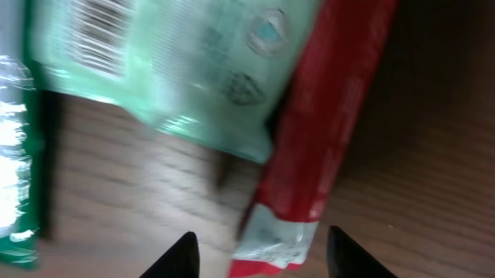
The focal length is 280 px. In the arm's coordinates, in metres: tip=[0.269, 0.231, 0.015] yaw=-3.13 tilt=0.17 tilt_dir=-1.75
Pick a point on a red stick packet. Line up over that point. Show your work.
Red stick packet: pixel (341, 56)
Spot straight below the gripper: (255, 232)
Gap right in the image ≈ 0.028 m
Gap up in the image ≈ 0.066 m
Image right, in the arm's axes = (cos(yaw), sin(yaw)) = (cos(-3.13), sin(-3.13)) = (-1.000, -0.012)
Image up, in the arm's axes = (-sin(yaw), cos(yaw)) = (0.012, -1.000)
Move = gap right · image right + gap up · image up = 0.028 · (-1.000, -0.012) + 0.066 · (0.012, -1.000) = (-0.027, -0.066) m
Target = tip + move = (0.269, 0.231) + (-0.027, -0.066) = (0.242, 0.165) m
Distance to move = √((-0.027)² + (-0.066)²) = 0.071 m
Lined up already (within 0.02 m)? 0.071 ≥ 0.02, so no
